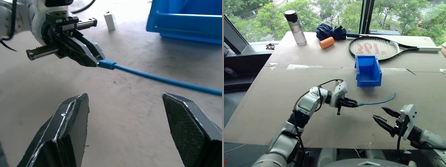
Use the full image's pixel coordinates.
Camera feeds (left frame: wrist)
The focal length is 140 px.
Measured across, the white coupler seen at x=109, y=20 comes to 2 centimeters.
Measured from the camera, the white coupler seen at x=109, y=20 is 30 centimeters away.
